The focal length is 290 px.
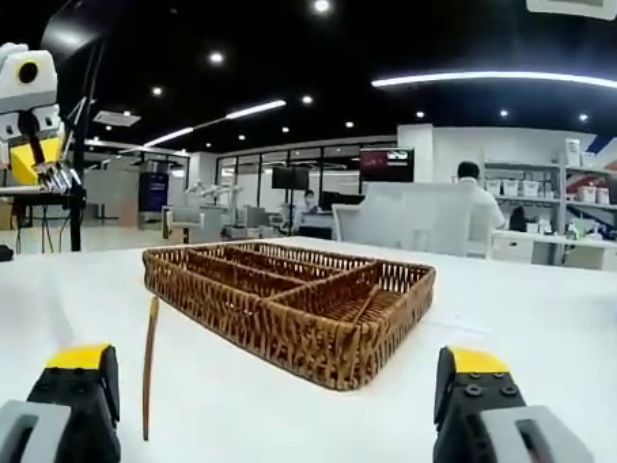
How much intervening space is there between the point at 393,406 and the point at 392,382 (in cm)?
3.2

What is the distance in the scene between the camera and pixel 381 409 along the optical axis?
0.543ft

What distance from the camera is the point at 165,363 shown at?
19.6 centimetres

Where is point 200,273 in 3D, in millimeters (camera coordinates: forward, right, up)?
(411, -162, -65)

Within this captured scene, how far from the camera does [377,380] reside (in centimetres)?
20.0

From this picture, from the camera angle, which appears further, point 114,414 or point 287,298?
point 287,298

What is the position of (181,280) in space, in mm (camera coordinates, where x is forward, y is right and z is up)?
(298, -142, -57)

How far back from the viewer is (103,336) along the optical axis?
0.212m

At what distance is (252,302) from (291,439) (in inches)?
4.74

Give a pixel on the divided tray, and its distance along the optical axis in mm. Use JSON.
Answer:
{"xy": [294, 295], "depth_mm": 267}

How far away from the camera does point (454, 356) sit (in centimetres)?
9.2

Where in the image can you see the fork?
(61, 181)

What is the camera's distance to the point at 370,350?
0.620 feet

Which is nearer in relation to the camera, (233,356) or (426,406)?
(426,406)

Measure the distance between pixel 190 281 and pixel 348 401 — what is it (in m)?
0.202

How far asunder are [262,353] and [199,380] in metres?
0.060

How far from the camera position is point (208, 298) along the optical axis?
267 mm

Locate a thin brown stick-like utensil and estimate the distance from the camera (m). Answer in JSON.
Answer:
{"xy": [147, 368], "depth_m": 0.180}

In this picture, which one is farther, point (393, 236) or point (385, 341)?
point (393, 236)

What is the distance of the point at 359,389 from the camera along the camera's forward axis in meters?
0.190
